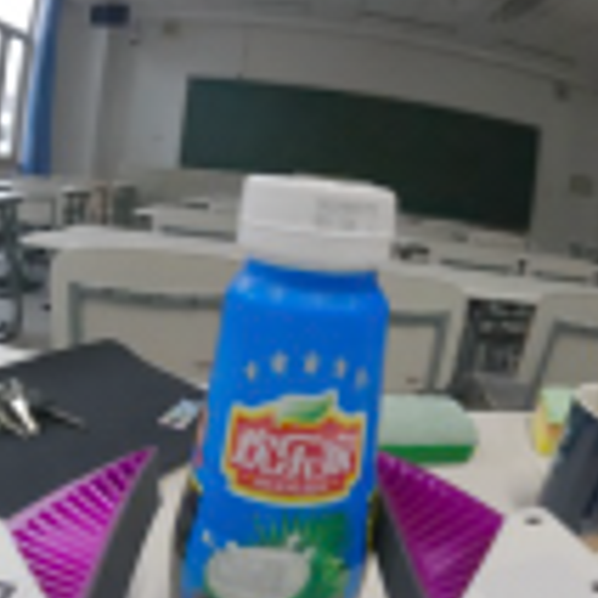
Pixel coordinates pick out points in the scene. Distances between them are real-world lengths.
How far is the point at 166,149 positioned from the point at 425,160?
3.370m

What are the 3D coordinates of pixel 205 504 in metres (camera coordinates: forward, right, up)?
(0.143, -0.028, -0.065)

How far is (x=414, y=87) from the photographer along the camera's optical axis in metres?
5.868

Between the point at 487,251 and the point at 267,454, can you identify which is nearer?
the point at 267,454

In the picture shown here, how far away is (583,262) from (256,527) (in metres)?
2.636

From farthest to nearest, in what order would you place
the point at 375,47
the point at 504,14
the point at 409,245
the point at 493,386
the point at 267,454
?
1. the point at 375,47
2. the point at 504,14
3. the point at 409,245
4. the point at 493,386
5. the point at 267,454

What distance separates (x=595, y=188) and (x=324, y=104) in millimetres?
4159

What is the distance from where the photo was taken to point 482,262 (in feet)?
7.179

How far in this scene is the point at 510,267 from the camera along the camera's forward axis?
2183 millimetres

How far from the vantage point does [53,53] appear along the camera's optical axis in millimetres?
4795

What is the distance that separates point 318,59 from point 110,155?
9.879 ft

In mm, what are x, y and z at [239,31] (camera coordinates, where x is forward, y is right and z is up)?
(5651, -707, 3430)

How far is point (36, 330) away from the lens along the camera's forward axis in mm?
2576

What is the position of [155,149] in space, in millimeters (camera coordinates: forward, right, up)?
(6032, -1854, 1941)

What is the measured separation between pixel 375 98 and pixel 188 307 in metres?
5.621

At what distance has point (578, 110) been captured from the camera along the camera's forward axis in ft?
19.339

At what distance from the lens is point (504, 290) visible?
130.8 cm

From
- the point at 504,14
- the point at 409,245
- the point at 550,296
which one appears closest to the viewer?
the point at 550,296

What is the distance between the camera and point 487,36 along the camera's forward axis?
5.103 meters

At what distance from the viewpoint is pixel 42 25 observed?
4533 mm

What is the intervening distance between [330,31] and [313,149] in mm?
1599

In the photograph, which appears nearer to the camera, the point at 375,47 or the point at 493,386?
the point at 493,386

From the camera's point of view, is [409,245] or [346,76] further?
[346,76]
